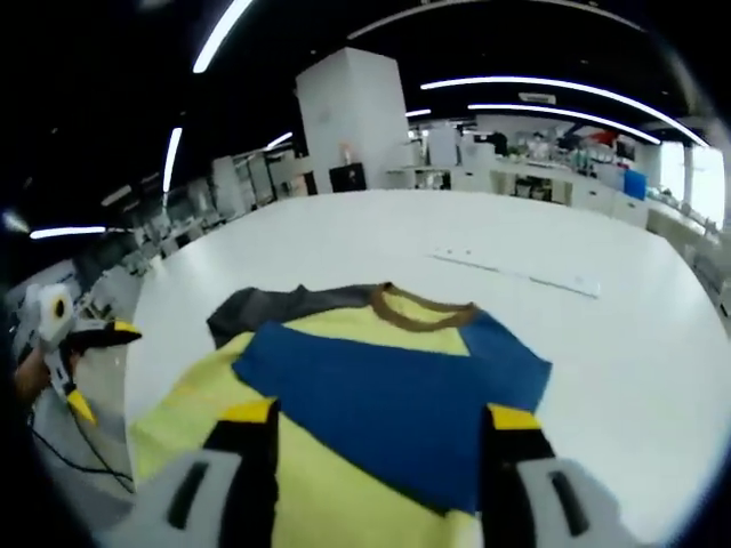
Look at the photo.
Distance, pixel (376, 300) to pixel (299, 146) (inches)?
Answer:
About 146 inches.
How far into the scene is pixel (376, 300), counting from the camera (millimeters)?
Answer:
Close to 312 millimeters.
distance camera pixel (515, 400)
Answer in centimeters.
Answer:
It's about 16 centimeters away.
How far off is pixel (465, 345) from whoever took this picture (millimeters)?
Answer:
227 millimeters from the camera.
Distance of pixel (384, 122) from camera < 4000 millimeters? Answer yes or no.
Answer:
Yes.
